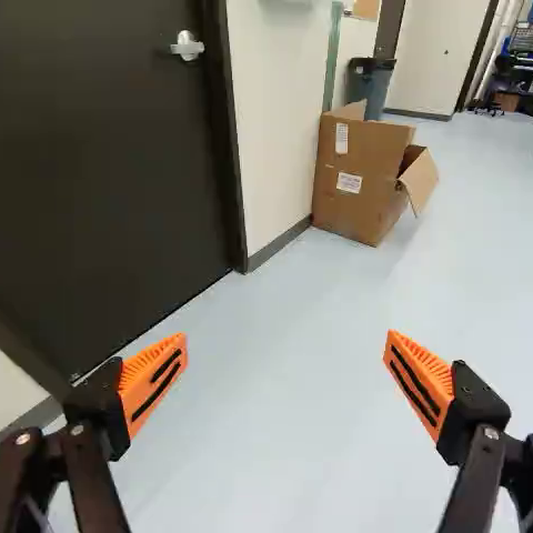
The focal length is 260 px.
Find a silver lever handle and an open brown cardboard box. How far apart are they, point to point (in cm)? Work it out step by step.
Silver lever handle: pixel (189, 47), depth ≈ 81.0 cm
Open brown cardboard box: pixel (359, 183), depth ≈ 151.9 cm
Offset in the image plane ≈ 75.9 cm
Depth offset = 151.9 − 81.0 = 70.9 cm
Straight-line distance = √(offset in the image plane² + depth offset²) = √(75.9² + 70.9²) = 103.9 cm
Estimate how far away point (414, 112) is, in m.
4.88
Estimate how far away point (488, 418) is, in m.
0.11
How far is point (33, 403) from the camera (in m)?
0.86
